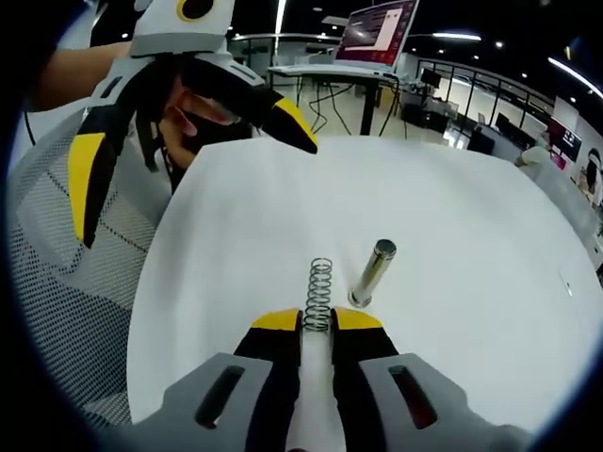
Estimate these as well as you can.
- the spot at <174, 290> depth value: 12.5 cm
- the pin at <372, 272> distance to camera: 10.5 cm
- the spot at <419, 104> z-depth: 345.9 cm
